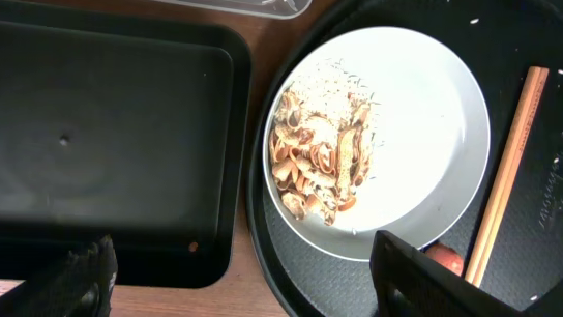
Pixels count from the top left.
Which direction in the image, down or up, should the bowl located at (418, 189) be moved toward the shallow black tray located at (83, 105)?
A: down B: up
B: up
Pretend the robot grabs the bowl located at (418, 189) and brings it to the shallow black tray located at (83, 105). Does the gripper carry it left or right in the frame?
A: right B: left
B: left
